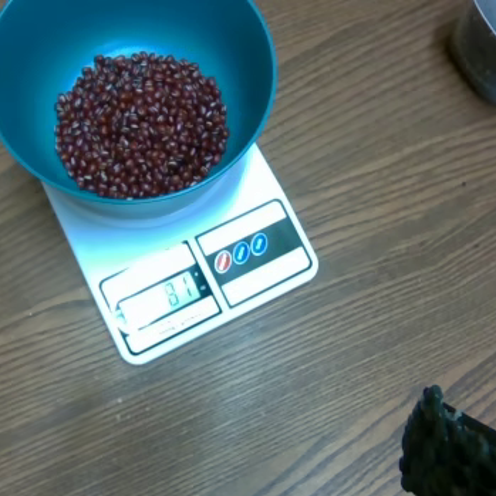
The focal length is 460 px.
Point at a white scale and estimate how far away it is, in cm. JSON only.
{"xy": [185, 269], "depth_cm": 31.8}
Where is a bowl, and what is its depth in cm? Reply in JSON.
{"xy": [49, 36], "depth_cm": 29.7}
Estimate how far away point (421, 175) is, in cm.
36.5
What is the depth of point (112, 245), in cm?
31.8
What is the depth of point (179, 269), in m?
0.318
